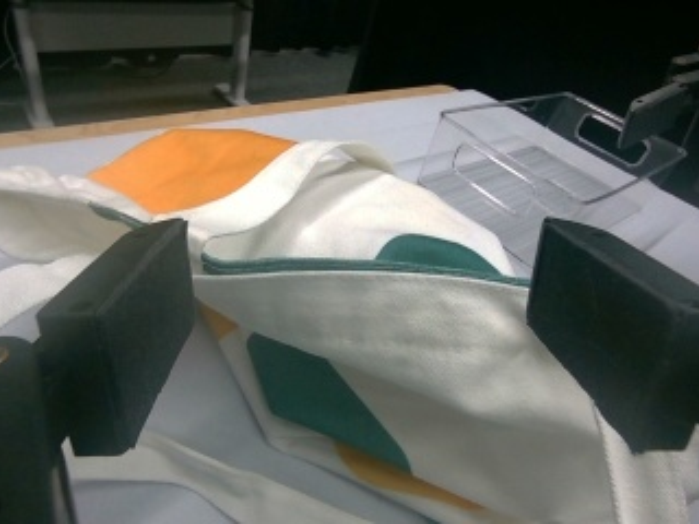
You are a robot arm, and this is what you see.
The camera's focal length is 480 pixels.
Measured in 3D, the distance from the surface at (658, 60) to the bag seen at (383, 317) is 38.3 inches.
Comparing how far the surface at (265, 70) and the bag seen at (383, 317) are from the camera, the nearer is the bag seen at (383, 317).
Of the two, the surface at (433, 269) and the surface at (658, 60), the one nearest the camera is the surface at (433, 269).
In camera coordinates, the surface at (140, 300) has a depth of 3.0 inches.
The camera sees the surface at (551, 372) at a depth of 6.7 inches.
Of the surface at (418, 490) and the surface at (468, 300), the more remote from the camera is the surface at (418, 490).
